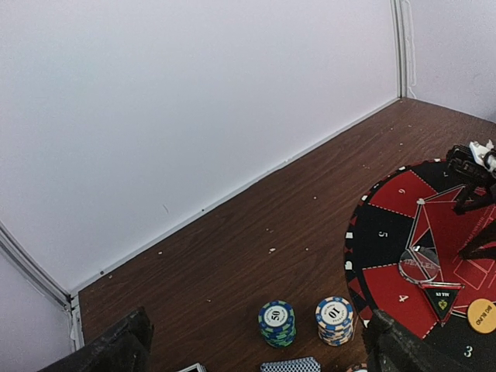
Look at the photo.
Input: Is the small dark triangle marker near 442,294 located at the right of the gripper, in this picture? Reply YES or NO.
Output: YES.
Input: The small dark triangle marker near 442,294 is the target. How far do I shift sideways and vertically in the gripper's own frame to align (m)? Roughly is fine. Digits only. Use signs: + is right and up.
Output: 0.24, -0.14
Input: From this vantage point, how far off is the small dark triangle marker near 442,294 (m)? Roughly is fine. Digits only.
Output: 0.26
